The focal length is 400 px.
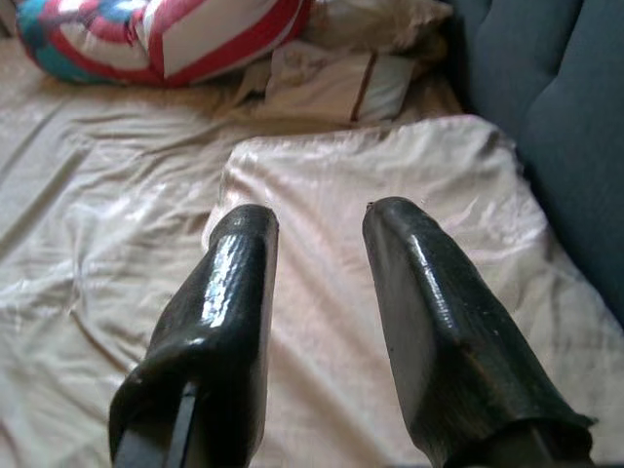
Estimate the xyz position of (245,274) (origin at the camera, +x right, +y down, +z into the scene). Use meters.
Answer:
(-0.010, 0.008, 0.065)

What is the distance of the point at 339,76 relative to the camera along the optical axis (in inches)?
30.59

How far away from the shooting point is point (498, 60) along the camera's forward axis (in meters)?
0.56

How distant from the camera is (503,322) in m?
0.06

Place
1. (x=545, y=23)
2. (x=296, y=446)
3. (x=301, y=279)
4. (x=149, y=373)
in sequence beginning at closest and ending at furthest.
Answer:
(x=149, y=373)
(x=296, y=446)
(x=301, y=279)
(x=545, y=23)

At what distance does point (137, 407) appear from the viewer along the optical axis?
2.51 inches

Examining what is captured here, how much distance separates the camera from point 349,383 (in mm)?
270

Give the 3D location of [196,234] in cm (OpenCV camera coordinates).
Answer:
(-17.0, 0.9, 59.4)

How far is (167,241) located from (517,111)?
52.7 cm

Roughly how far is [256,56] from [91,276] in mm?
517

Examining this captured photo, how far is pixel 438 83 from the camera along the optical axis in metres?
0.84

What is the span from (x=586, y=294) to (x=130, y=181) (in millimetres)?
700

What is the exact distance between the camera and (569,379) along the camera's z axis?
0.26 meters

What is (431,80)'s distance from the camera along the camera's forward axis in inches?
33.08

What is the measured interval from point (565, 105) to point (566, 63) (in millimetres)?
42

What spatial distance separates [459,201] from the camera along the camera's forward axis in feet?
1.30

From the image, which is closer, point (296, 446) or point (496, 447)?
point (496, 447)

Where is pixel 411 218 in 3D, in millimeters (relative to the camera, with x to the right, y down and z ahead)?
(21, -2, 81)

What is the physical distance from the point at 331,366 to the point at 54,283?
1.502 ft

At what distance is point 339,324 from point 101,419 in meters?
0.28

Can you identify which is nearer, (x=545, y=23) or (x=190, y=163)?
(x=545, y=23)

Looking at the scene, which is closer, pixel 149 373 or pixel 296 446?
pixel 149 373

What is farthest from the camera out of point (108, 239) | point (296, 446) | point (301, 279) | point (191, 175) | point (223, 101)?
point (223, 101)
